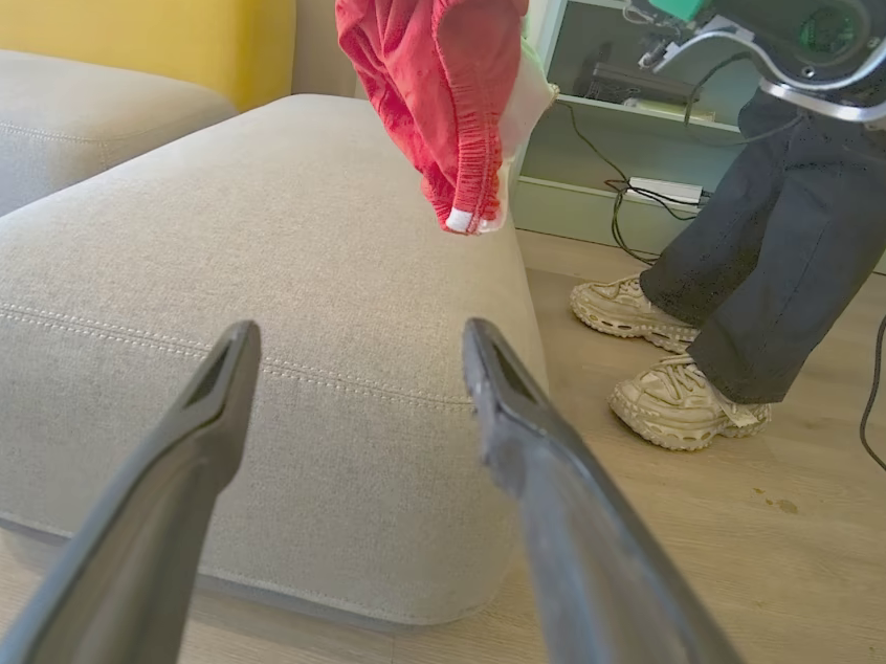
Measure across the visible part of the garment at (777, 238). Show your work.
Actual size ≈ 28.8 cm
Edges: (713, 193), (856, 293)
Size in pixels = √((856 − 713)² + (293 − 193)²) = 174 px
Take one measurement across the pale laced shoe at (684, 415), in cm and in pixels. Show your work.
Actual size ≈ 13.2 cm
Edges: (666, 447), (707, 379)
Size in pixels = √((707 − 666)² + (447 − 379)²) = 79 px
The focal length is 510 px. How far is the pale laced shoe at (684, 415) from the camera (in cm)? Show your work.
Distance = focal length × actual size / size in pixels = 510 × 13.2 / 79 = 85.2 cm
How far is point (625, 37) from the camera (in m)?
1.37
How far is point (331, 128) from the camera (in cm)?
89.9
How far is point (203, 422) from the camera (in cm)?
8.0
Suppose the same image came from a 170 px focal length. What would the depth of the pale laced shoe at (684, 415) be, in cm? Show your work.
Distance = focal length × actual size / size in pixels = 170 × 13.2 / 79 = 28.4 cm
